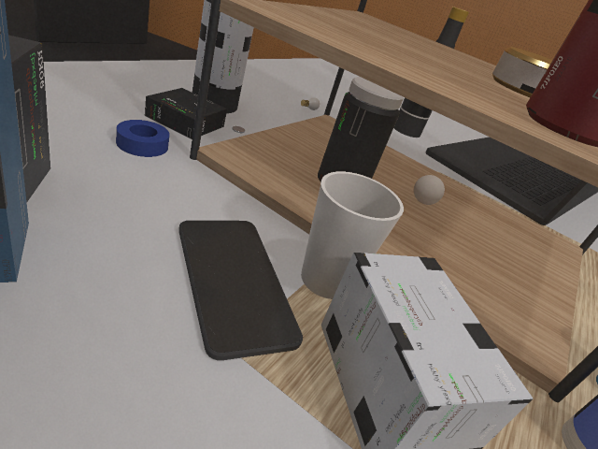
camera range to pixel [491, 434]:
26 centimetres
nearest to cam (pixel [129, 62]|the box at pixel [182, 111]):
The box at pixel [182, 111]
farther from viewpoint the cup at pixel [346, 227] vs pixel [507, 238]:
Pixel [507, 238]
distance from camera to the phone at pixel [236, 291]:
35 centimetres
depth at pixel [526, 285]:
47 centimetres
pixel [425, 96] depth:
34 centimetres
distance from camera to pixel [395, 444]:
24 centimetres
